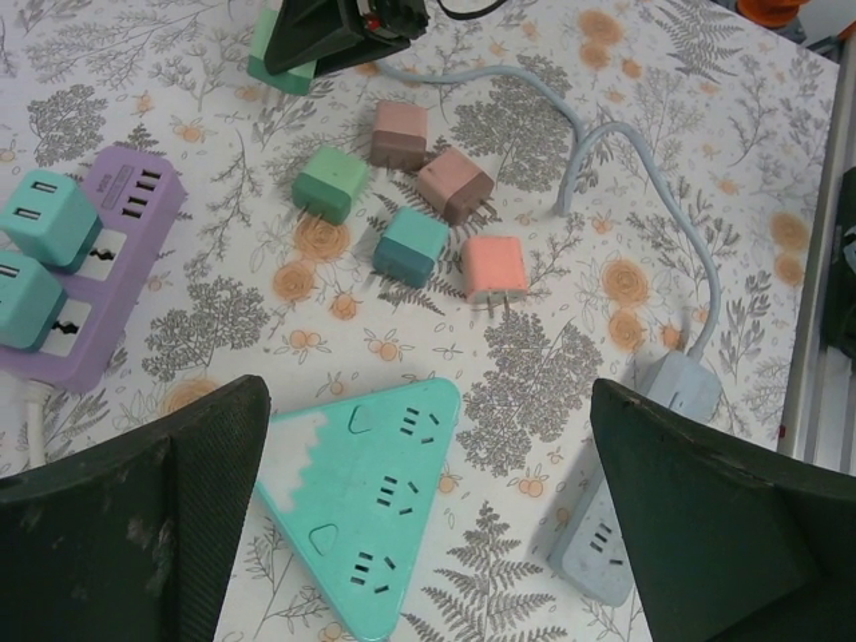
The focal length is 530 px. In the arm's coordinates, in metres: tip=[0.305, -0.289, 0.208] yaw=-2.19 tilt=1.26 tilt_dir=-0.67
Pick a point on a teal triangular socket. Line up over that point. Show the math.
Teal triangular socket: at (349, 471)
Spot straight below the gripper: (387, 460)
Gap right in the image ≈ -0.021 m
Gap up in the image ≈ -0.007 m
Image right, in the arm's axes = (cos(yaw), sin(yaw)) = (cos(-2.19), sin(-2.19)) = (-0.580, -0.814)
Image up, in the arm's axes = (-sin(yaw), cos(yaw)) = (0.814, -0.580)
Move = gap right · image right + gap up · image up = -0.021 · (-0.580, -0.814) + (-0.007) · (0.814, -0.580) = (0.006, 0.021) m
New position = tip + move = (0.305, -0.289) + (0.006, 0.021) = (0.311, -0.268) m
Distance to move = √(0.006² + 0.021²) = 0.022 m
Already lined up (within 0.02 m)? 0.022 ≥ 0.02, so no
